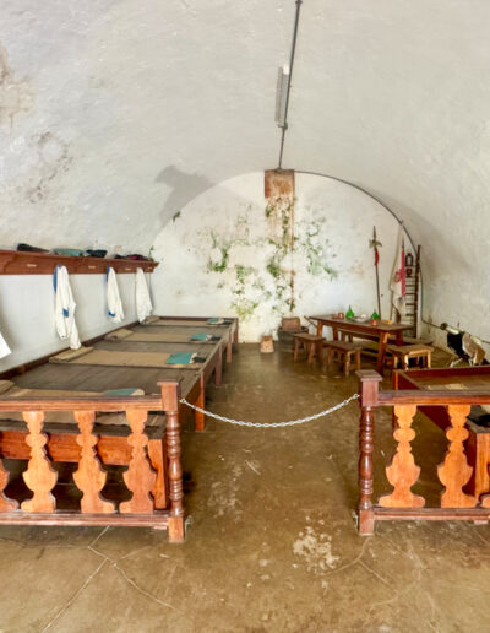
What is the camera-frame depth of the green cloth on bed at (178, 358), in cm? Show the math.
Opposite edges: (167, 358), (193, 358)
True size across the line of sight ≈ 29.5 cm
Size in pixels = 193 − 167 = 26 px
Focal length ≈ 380 px
Distance from the camera = focal length × true size ÷ size in pixels = 380 × 29.5 ÷ 26 = 431.2 cm
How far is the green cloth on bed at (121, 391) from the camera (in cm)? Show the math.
Opposite edges: (105, 392), (134, 391)
True size across the line of sight ≈ 23.1 cm
Size in pixels = √((134 − 105)² + (392 − 391)²) = 29 px
Distance from the camera = focal length × true size ÷ size in pixels = 380 × 23.1 ÷ 29 = 302.7 cm
